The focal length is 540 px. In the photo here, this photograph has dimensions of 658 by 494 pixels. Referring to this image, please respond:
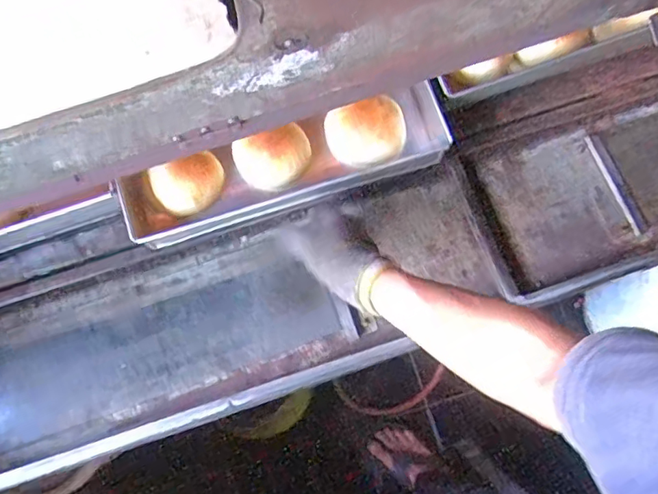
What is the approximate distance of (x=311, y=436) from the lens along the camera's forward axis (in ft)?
4.21

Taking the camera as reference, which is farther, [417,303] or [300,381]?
[300,381]

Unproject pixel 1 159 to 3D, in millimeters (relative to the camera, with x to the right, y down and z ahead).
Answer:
(-234, -62, 383)

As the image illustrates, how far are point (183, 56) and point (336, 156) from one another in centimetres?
39.0

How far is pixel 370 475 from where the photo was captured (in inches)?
49.49

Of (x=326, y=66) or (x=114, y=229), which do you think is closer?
(x=326, y=66)

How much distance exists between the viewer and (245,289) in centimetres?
72.1

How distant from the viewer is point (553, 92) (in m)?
0.74

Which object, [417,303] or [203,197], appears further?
[203,197]

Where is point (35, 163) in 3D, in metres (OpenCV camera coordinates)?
(-0.222, -0.063, 0.407)

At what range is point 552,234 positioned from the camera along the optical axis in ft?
2.42

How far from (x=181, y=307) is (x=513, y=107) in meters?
0.53

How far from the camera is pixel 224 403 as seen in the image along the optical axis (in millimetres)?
676

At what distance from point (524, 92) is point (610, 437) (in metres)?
0.56

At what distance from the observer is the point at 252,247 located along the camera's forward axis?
74.1 cm

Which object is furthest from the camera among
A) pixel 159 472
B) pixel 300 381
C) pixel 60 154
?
pixel 159 472

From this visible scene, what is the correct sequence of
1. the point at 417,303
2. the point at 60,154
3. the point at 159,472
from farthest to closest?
the point at 159,472
the point at 417,303
the point at 60,154

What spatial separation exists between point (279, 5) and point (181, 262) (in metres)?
0.48

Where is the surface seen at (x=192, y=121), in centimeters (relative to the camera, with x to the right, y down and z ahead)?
(-10.9, -10.0, 43.0)

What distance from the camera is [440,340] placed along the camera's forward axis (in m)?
0.48

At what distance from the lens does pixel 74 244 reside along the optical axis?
728 mm

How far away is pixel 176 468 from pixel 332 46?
3.633 ft

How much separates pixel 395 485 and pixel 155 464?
54.6 centimetres
